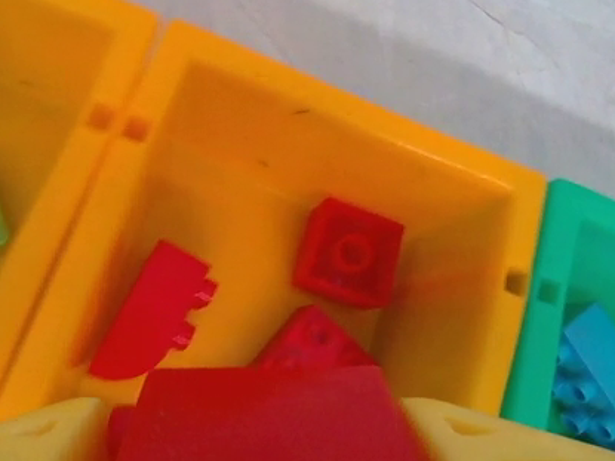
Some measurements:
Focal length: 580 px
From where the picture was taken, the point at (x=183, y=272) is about 185 millimeters away.
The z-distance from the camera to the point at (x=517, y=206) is 173 millimeters.
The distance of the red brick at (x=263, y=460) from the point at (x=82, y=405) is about 31 millimeters.
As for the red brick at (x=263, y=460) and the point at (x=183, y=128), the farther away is the point at (x=183, y=128).
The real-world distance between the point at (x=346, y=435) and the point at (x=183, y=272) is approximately 119 millimeters.
